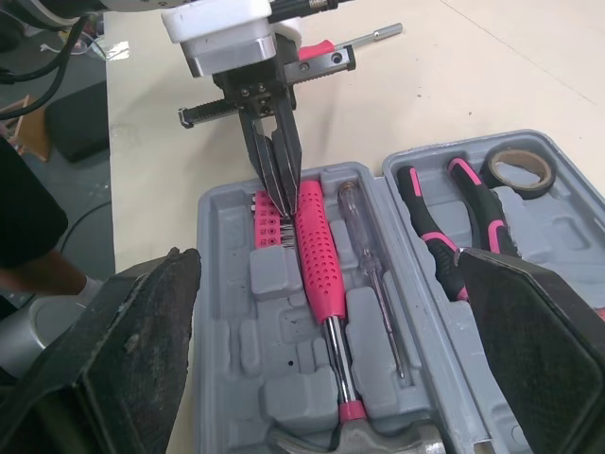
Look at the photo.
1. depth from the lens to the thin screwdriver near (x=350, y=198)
9.6 inches.
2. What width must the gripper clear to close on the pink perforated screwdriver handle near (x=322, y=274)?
0.8 inches.
